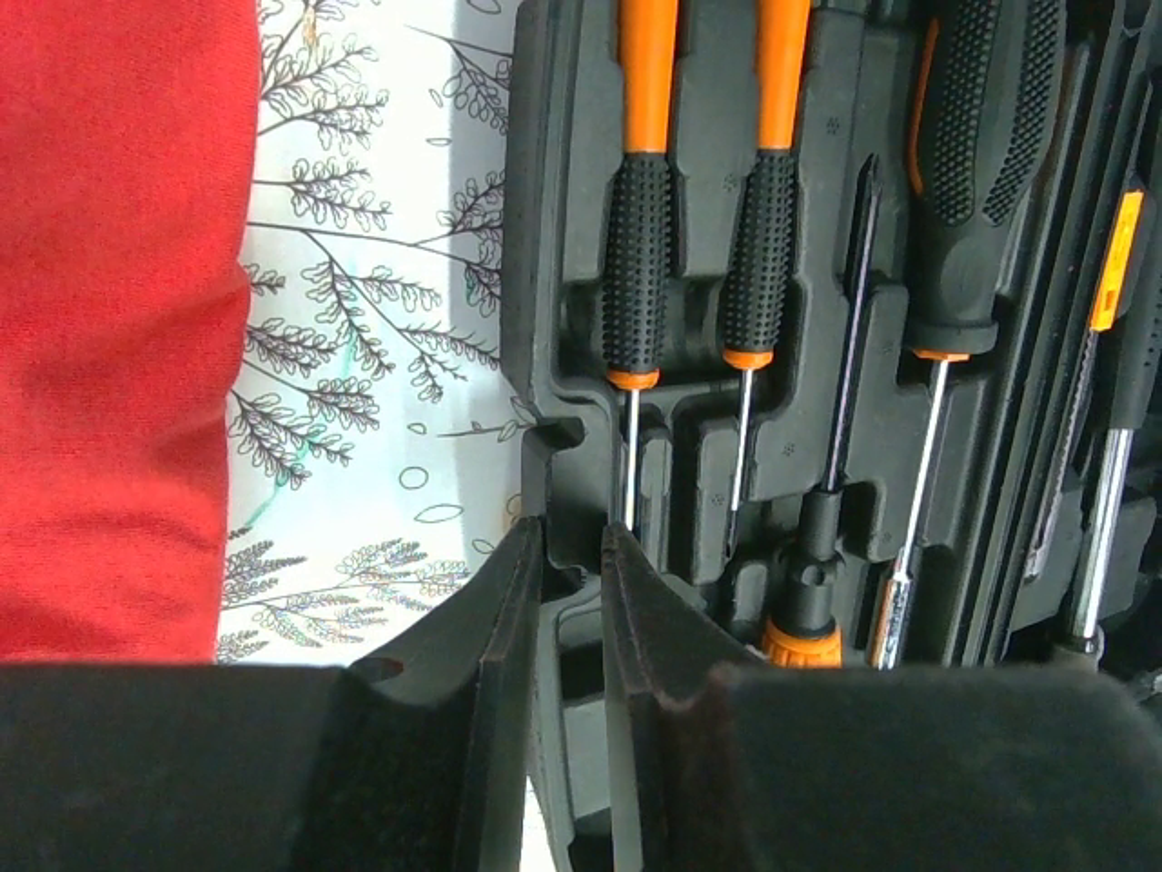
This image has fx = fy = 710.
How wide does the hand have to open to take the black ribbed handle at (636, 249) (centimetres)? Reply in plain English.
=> Probably around 1.3 cm.
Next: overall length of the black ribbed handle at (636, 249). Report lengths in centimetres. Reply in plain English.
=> It comes to about 4.1 cm.
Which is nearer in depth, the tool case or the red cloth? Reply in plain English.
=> The red cloth sits closer.
